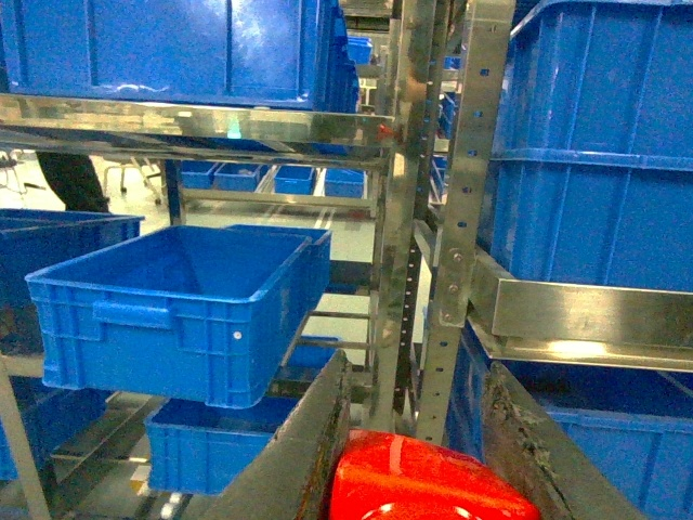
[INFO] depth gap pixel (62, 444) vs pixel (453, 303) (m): 0.480
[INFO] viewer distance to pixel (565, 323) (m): 0.525
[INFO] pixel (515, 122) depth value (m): 0.575
